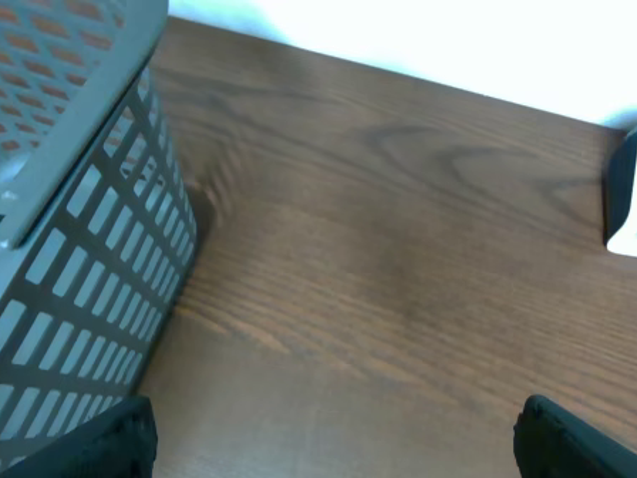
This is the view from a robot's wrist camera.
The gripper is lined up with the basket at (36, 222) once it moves 114 mm left and 6 mm up.
